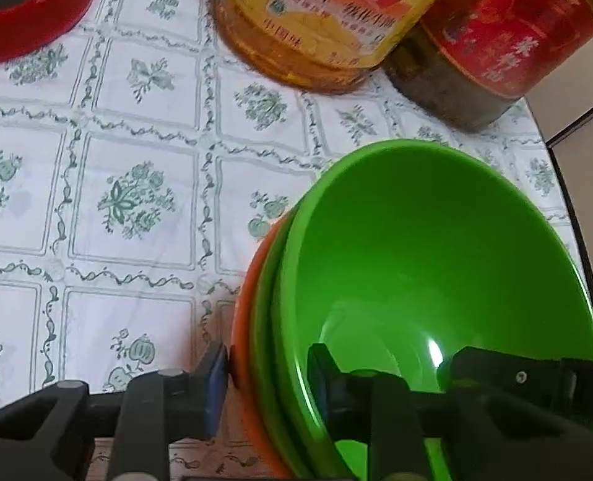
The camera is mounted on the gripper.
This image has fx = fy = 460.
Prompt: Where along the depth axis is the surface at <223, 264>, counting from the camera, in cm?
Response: 27.7 centimeters or so.

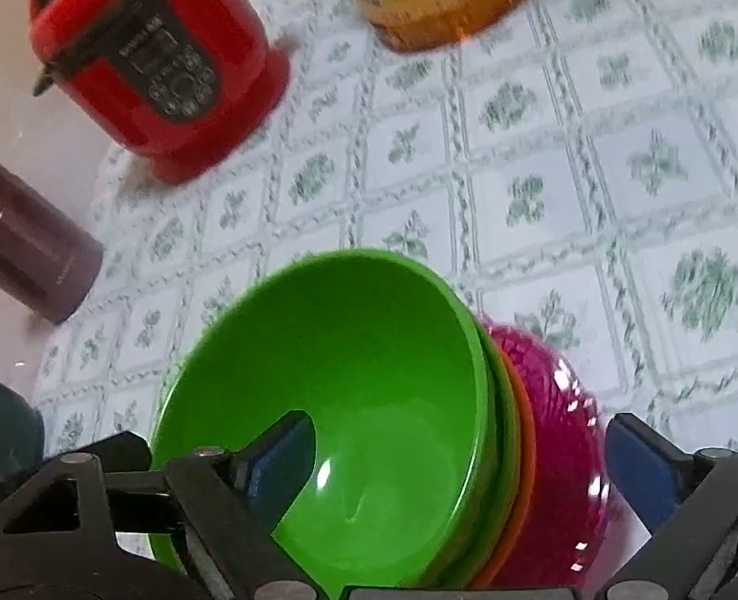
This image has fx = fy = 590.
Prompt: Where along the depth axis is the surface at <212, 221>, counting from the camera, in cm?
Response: 55.9 centimeters or so.

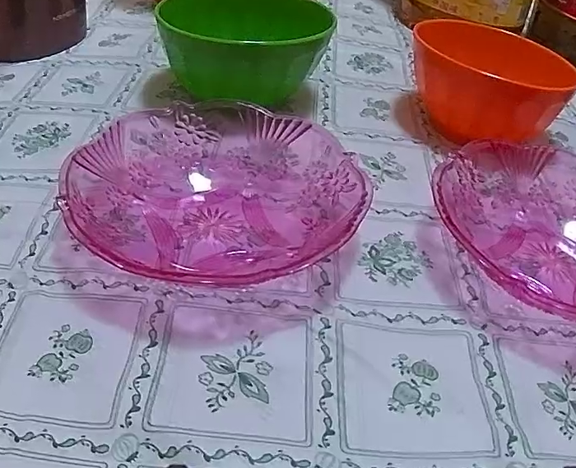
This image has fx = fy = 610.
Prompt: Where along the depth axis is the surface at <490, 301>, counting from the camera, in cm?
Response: 35.3 centimeters or so.

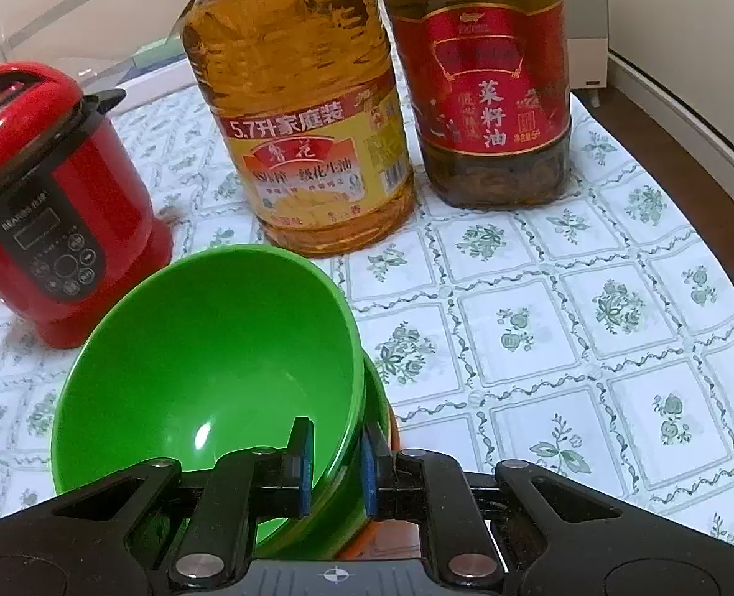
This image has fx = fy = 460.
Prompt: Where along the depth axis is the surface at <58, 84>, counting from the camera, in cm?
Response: 33.3 centimeters or so.

